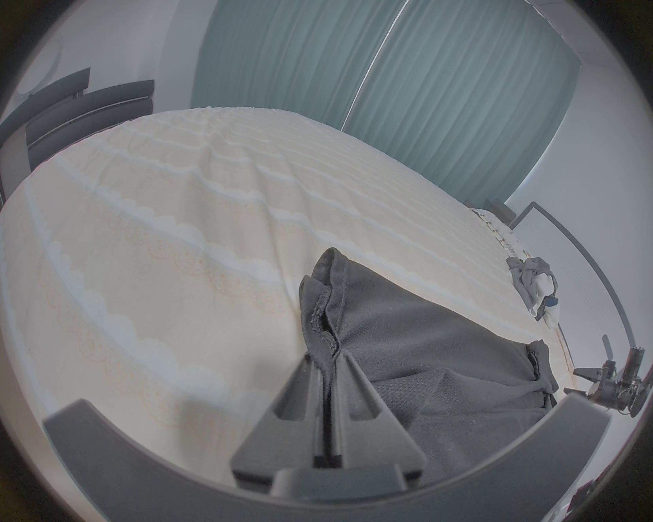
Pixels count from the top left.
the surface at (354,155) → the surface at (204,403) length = 63.9 centimeters
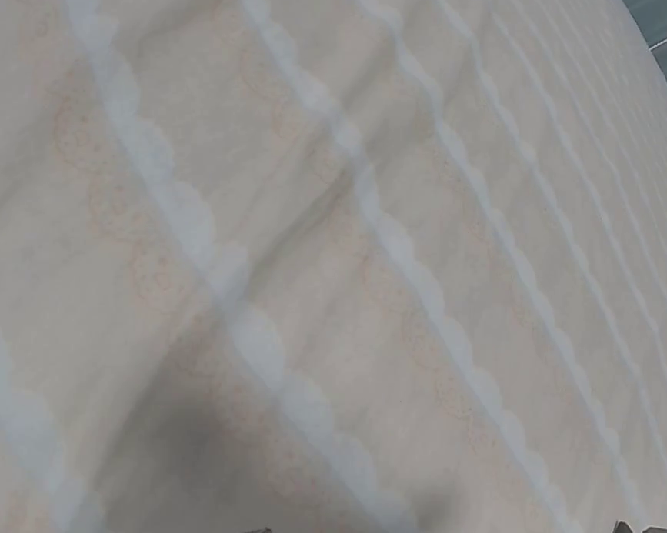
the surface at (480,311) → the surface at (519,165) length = 12.0 centimeters
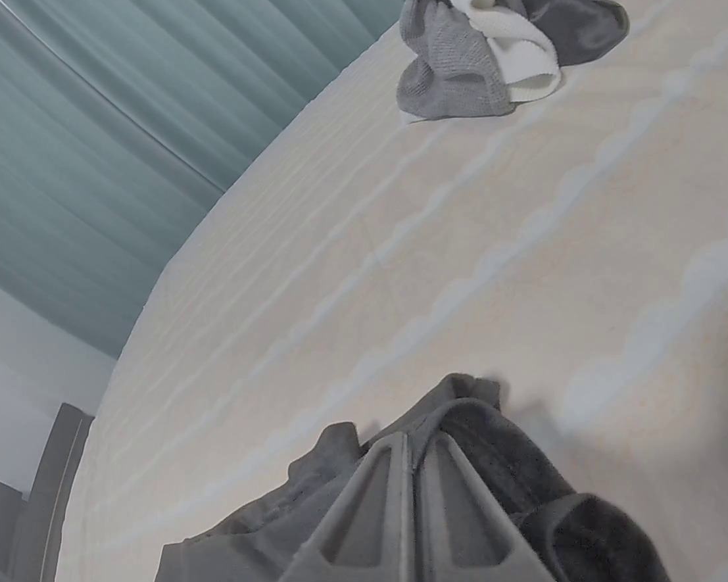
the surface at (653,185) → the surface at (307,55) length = 150.4 centimeters
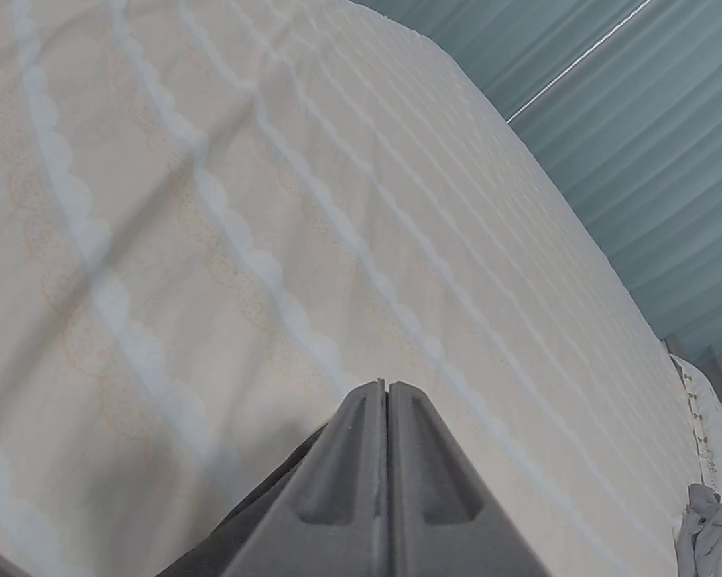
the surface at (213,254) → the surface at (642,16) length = 167.3 centimeters
